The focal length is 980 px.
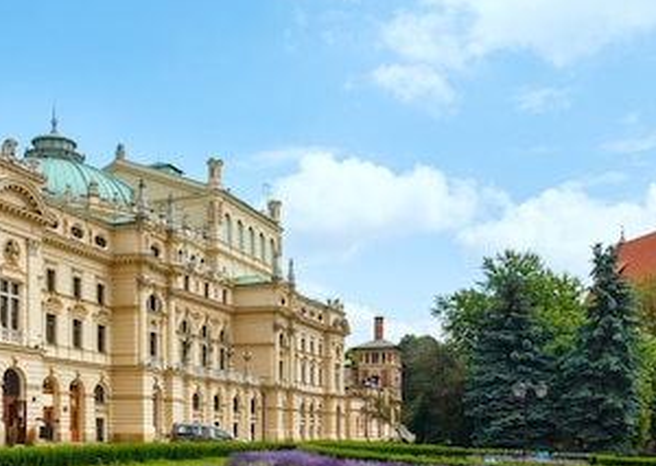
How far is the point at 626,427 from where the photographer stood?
179ft

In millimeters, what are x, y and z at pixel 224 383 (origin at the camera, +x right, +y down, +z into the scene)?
(-7622, 10894, 72019)

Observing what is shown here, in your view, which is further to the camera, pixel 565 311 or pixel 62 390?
pixel 565 311

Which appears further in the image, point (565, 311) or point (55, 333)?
point (565, 311)

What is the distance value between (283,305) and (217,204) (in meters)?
9.73

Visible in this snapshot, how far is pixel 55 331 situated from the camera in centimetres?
5487

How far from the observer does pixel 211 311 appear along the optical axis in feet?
237

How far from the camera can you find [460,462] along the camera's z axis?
3708 centimetres

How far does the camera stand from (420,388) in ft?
233

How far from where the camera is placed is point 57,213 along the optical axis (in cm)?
5577

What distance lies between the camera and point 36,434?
4823 cm

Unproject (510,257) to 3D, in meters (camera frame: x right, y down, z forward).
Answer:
(11.90, 1.49, 66.86)

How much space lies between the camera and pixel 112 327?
201ft

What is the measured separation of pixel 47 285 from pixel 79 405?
7.87m

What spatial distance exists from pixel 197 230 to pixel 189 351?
33.8 ft

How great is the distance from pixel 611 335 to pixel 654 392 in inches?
411

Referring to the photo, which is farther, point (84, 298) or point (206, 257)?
point (206, 257)

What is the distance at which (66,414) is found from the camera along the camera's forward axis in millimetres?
55659

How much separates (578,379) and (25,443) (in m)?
29.4

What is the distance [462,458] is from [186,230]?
35.2 metres

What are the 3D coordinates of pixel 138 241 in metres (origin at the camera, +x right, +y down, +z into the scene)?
(-11.91, 0.57, 61.18)
